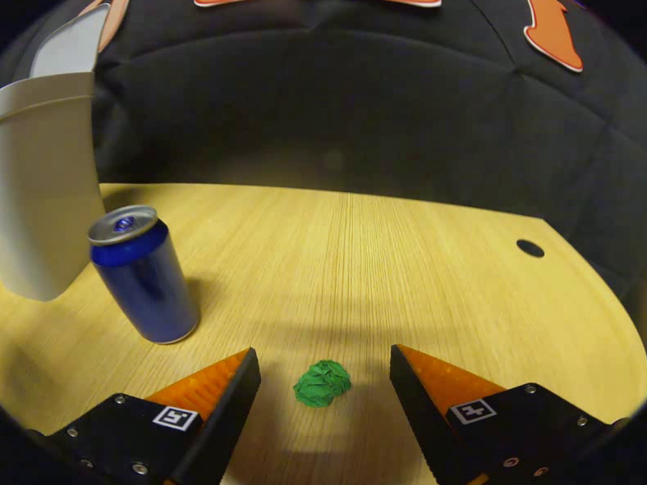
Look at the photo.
How far off is point (365, 211) from whoever took this picture? Round it. Looks like 43 cm.
From where the camera stands, is point (474, 87) or point (355, 405) closer? Point (355, 405) is in front.
Measure how far point (474, 87) and the wooden desktop at (414, 264) are from each other. Round it. Roughly 35 cm in a straight line.
Distance between point (310, 313) and point (455, 89) please
Round it. Estimated: 43 cm.
